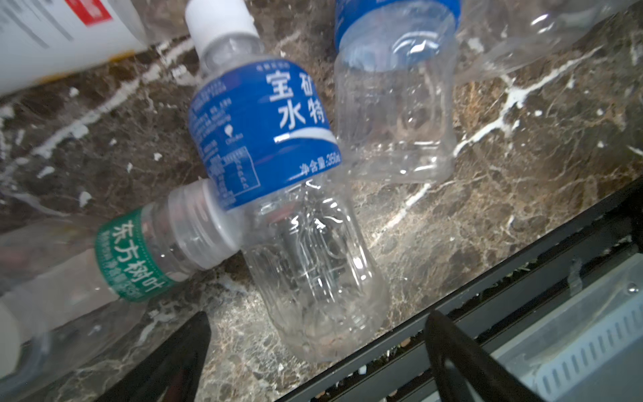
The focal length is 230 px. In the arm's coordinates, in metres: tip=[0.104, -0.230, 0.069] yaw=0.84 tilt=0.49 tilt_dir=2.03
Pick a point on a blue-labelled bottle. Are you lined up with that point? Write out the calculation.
Blue-labelled bottle: pixel (260, 129)
Going straight down, the gripper lands at: (311, 318)
Offset right in the picture ≈ -0.021 m
Offset up in the picture ≈ 0.073 m
Picture right, in the arm's axes = (cos(yaw), sin(yaw)) = (cos(0.84), sin(0.84)) = (0.667, 0.745)
Picture up, in the arm's axes = (-sin(yaw), cos(yaw)) = (-0.745, 0.667)
Move = offset right * picture right + offset up * picture up = -0.021 * (0.667, 0.745) + 0.073 * (-0.745, 0.667) = (-0.068, 0.033) m
Target = tip + move = (0.104, -0.230) + (-0.068, 0.033) = (0.036, -0.197) m
Length of the move = sqrt((-0.068)^2 + 0.033^2) = 0.076 m
Lined up (within 0.02 m)? 0.076 >= 0.02, so no
